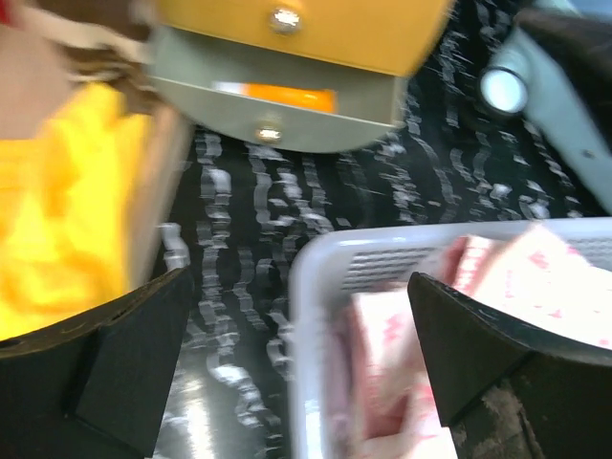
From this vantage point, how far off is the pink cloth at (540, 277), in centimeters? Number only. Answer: 25.2
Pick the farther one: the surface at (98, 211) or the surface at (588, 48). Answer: surface at (588, 48)
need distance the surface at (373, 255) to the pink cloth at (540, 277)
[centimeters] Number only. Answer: 11.4
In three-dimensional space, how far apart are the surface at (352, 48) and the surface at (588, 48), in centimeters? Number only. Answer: 20.9
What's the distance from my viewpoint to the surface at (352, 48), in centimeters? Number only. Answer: 29.9
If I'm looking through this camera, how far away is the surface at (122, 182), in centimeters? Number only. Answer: 28.5
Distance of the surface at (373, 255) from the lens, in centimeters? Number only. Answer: 28.4
